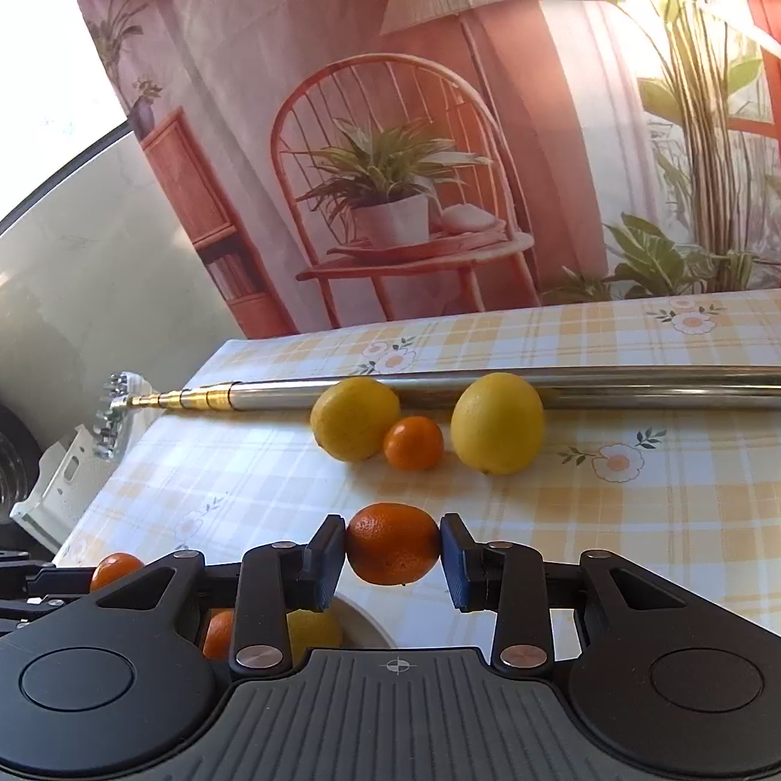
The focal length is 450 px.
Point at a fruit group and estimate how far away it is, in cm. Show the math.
Position in the image: (391, 540)
Opposite edges: (393, 503), (393, 584)
Size in pixels = 584 - 503 = 81 px
Actual size ≈ 2.5 cm
Distance from the camera = focal length * actual size / size in pixels = 450 * 2.5 / 81 = 13.9 cm
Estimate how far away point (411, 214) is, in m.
0.670
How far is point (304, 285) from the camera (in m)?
0.870
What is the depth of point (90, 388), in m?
1.191
